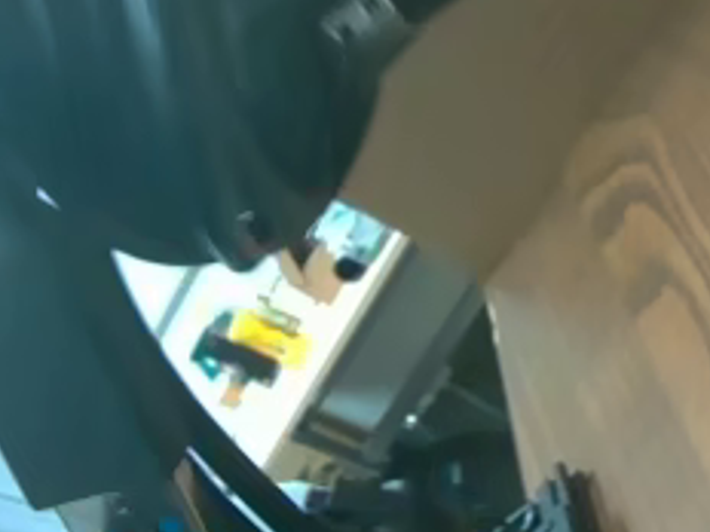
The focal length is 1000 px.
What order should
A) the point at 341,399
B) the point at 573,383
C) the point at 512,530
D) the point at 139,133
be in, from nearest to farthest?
1. the point at 139,133
2. the point at 512,530
3. the point at 573,383
4. the point at 341,399

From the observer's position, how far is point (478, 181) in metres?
0.955

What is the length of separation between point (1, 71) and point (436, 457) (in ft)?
8.437

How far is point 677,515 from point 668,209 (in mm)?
251

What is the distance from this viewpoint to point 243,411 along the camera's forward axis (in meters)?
2.576

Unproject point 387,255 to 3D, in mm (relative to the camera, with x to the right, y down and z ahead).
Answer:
(76, -23, 2125)

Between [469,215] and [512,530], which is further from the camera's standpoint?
[469,215]

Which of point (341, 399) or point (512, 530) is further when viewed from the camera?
point (341, 399)

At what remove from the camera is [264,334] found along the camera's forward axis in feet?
8.030

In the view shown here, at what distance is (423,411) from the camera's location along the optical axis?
2.612m

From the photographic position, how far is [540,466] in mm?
674

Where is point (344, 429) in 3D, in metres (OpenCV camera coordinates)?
(-0.017, 0.429, 2.653)

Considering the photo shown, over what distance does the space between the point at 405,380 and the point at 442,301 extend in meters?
0.291

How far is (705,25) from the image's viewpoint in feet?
2.472

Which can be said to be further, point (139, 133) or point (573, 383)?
point (573, 383)

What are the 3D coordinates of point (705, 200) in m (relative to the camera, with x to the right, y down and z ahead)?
(0.228, -0.042, 0.618)

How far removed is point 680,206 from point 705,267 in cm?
8.4

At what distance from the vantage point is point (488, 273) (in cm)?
99.3

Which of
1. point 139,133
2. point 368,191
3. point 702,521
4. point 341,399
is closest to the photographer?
point 139,133

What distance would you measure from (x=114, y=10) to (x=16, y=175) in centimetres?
3.3

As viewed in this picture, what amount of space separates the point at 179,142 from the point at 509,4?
31.41 inches

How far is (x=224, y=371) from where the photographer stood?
8.653 feet

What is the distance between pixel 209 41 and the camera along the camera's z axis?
4.86 inches
